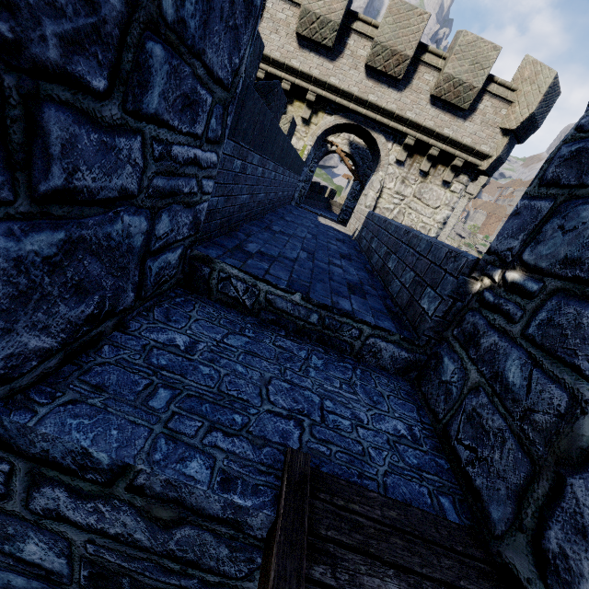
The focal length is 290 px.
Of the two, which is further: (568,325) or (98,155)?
(568,325)

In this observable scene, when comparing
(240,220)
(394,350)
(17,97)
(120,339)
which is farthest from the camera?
(240,220)

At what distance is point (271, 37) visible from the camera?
33.4ft

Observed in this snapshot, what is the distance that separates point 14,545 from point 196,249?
2.49m

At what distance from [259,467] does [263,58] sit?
42.1 ft

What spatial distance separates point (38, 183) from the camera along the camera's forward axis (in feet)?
3.76

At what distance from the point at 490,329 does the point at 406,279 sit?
5.75 ft

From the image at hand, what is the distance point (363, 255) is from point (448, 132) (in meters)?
7.00

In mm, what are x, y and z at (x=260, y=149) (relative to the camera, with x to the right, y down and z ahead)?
(-492, -2124, 4316)

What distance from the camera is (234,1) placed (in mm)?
1979

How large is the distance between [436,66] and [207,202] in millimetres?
11262

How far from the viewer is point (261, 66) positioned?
10547mm

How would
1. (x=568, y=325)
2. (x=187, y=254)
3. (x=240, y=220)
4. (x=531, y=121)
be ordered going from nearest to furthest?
(x=568, y=325) < (x=187, y=254) < (x=240, y=220) < (x=531, y=121)

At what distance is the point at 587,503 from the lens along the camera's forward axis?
4.64 ft

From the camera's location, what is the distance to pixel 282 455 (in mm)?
1838

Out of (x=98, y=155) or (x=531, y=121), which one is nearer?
(x=98, y=155)

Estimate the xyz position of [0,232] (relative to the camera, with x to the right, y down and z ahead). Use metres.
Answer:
(-1.08, -0.23, 1.08)

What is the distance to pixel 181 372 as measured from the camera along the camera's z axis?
2.13 meters

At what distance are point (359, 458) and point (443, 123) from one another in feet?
40.1

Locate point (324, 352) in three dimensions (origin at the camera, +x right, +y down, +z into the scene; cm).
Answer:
(32, 63, 315)

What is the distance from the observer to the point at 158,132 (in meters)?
1.75

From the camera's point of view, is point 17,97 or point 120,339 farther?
point 120,339

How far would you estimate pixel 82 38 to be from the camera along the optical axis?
3.57ft
